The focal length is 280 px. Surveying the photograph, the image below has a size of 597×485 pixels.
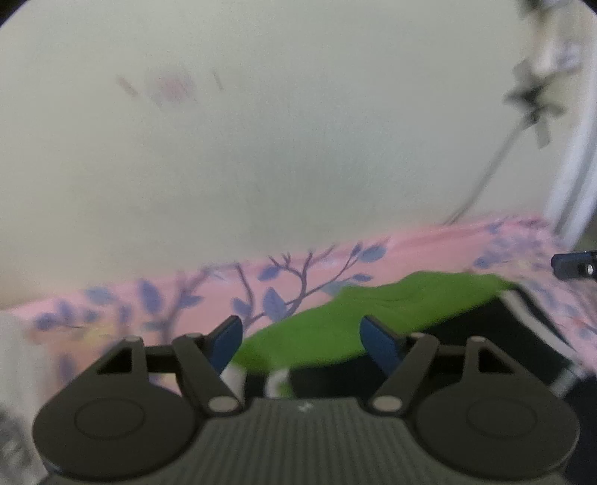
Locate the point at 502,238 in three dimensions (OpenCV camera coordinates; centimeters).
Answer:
(35.6, -3.2, 40.6)

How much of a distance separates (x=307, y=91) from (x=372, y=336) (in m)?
0.217

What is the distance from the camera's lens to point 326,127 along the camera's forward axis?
0.838 ft

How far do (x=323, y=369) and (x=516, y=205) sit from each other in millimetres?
501

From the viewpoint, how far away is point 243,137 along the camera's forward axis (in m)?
0.239

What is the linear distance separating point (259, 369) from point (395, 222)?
10.36 inches

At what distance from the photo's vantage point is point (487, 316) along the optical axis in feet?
0.827

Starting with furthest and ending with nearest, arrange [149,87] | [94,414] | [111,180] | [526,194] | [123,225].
[526,194], [123,225], [111,180], [149,87], [94,414]

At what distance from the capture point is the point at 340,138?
0.268 m

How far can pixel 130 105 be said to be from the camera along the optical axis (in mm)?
180

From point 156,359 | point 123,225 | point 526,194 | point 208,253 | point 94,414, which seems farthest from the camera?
point 526,194

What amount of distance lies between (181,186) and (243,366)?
18.0 centimetres

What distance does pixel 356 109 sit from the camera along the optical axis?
0.249 metres

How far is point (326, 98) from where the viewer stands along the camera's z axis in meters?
0.235

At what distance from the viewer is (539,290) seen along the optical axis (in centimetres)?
31.0

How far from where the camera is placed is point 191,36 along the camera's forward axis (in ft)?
0.525

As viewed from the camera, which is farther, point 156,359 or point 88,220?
point 88,220

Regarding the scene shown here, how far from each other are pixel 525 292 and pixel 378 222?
0.730 ft

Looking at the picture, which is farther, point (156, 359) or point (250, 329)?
point (250, 329)

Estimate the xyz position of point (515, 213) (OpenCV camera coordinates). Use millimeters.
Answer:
(430, -87, 442)

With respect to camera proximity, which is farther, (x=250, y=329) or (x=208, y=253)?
(x=208, y=253)

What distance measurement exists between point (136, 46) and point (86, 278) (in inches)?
10.89

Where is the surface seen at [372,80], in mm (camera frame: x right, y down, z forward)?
(68, -175, 232)
